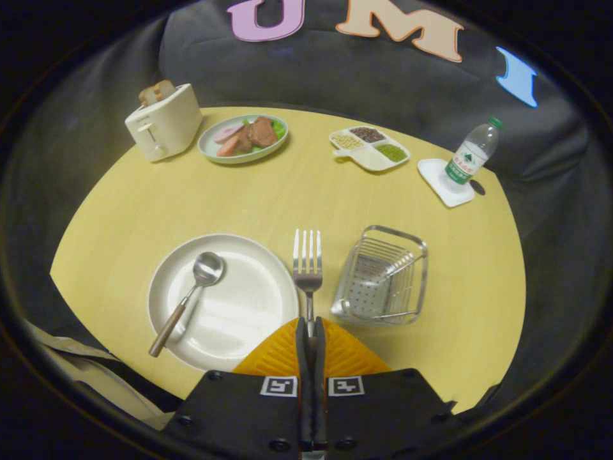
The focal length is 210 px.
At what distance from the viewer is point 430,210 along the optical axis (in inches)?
13.54

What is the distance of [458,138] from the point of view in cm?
44.2

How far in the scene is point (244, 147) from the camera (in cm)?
39.1

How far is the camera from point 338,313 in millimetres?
233

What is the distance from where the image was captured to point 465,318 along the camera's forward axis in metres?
0.243

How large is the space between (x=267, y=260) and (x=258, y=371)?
20.3 centimetres

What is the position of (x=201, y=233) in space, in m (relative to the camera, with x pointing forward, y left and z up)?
(0.311, 0.171, -0.005)

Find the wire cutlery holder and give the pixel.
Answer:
(382, 276)

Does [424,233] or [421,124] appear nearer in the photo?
[424,233]

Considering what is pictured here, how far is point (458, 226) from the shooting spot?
32.9cm

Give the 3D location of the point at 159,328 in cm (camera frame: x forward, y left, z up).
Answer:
(20.4, 20.5, -15.2)

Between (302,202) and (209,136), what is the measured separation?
32.1cm

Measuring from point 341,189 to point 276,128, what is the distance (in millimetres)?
243

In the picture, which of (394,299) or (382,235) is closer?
(394,299)

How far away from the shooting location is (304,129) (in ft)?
1.528

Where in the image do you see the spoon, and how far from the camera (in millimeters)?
(187, 301), 228 millimeters

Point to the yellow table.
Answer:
[296, 191]

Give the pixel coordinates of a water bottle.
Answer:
[472,153]

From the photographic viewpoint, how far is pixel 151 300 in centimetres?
21.7

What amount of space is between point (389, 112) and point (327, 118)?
18.5 cm

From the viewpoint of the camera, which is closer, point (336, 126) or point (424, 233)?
point (424, 233)

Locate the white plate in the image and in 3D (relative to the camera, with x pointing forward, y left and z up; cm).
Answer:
[257,319], at (23.6, 6.2, -12.9)

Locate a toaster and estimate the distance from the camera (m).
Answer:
(163, 122), 0.306 m
